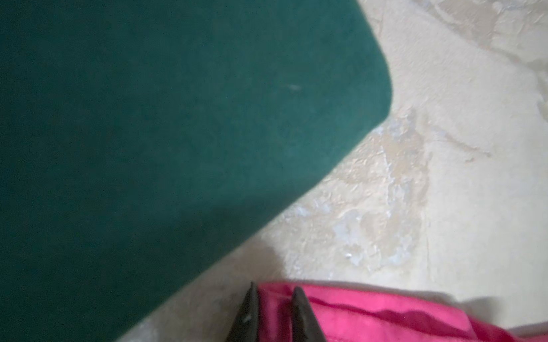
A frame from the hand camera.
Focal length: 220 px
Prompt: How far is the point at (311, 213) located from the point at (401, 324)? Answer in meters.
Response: 0.068

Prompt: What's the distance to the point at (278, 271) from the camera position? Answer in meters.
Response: 0.102

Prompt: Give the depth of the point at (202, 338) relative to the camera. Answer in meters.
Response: 0.095

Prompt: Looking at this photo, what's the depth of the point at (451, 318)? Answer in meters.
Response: 0.114

